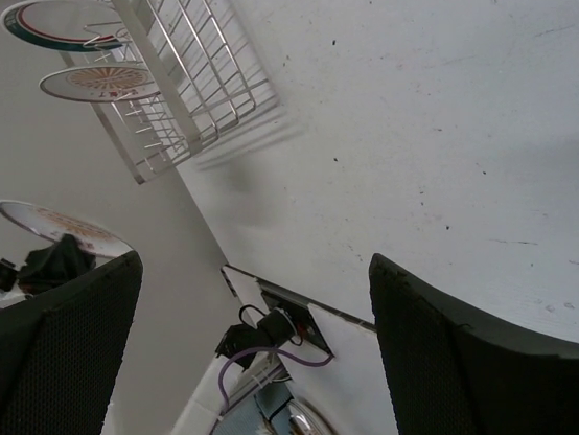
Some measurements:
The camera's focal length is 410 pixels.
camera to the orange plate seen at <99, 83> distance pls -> ~59.7 centimetres
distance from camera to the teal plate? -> ~55.1 centimetres
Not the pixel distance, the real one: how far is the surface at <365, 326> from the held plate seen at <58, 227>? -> ~43.5 centimetres
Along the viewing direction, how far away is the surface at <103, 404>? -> ~11.4 centimetres
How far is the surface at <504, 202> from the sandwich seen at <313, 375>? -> no sandwich visible
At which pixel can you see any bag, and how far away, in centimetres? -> no bag in this image
